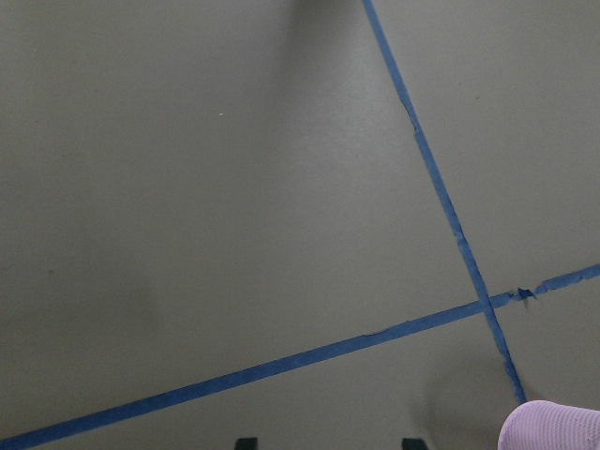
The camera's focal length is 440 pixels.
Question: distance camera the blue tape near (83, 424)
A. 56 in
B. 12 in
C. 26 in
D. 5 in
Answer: B

